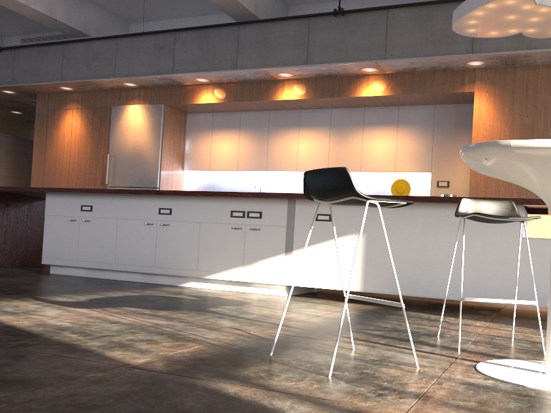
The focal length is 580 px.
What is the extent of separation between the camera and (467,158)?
238 centimetres

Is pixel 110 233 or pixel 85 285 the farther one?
pixel 110 233

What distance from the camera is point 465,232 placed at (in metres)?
4.70

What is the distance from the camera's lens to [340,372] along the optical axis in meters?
2.26

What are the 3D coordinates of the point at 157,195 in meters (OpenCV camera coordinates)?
(-1.20, -0.11, 6.02)

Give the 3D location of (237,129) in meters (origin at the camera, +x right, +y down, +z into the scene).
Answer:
(-0.56, -1.16, 8.85)

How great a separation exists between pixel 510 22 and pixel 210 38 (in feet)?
13.4

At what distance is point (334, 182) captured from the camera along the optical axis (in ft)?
7.83

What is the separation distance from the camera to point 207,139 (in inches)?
357

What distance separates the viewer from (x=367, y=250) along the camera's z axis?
16.6 ft

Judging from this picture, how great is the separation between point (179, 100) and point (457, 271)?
5.37m

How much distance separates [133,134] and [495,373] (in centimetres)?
746

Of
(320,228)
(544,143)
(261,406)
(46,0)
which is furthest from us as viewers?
(46,0)

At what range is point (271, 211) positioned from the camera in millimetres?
5508

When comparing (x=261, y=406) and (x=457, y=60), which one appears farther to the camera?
(x=457, y=60)

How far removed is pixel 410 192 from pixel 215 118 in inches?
131

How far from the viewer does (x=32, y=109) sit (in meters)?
11.3

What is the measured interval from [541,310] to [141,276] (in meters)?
4.04

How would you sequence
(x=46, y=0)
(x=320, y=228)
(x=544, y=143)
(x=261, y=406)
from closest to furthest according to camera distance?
(x=261, y=406) < (x=544, y=143) < (x=320, y=228) < (x=46, y=0)

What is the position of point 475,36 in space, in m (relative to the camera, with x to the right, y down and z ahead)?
(1.98, -1.69, 5.67)

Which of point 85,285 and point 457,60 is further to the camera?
point 457,60

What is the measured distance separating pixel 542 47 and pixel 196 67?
4.36 meters

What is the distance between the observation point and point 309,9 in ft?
27.9
